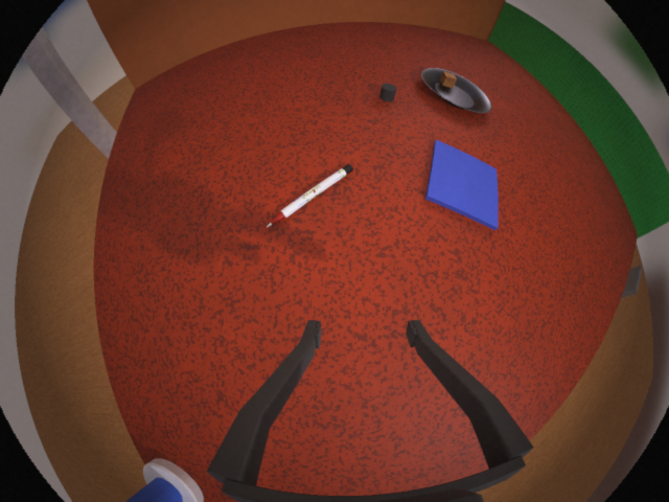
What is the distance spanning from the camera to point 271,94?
324mm

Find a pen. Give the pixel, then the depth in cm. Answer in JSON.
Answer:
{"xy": [312, 194], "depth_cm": 25.0}

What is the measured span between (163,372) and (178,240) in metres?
0.164

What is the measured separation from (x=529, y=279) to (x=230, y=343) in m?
0.383

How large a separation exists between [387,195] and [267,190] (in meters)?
0.144

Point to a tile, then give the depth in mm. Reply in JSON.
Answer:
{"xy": [463, 184], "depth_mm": 266}

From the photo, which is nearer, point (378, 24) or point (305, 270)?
point (305, 270)

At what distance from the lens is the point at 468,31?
1.842 feet

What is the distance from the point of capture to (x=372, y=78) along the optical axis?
1.139 ft

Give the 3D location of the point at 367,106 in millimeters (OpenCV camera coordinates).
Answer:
(53, -233, 316)

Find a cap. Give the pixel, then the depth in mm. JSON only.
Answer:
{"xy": [388, 92], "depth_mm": 305}

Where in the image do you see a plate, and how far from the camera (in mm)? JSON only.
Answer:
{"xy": [459, 92], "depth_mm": 350}

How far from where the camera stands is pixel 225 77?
35.1cm

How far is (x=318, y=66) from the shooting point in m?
0.359

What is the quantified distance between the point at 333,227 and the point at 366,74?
1.114 ft

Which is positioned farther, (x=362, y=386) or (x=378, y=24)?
(x=378, y=24)

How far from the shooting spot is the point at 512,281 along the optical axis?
0.768ft

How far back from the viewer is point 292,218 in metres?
0.251

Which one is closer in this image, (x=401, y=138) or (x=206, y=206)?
(x=206, y=206)

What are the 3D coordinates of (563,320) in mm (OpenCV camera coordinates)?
(357, 108, 216)

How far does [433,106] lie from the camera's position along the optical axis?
32.9 cm
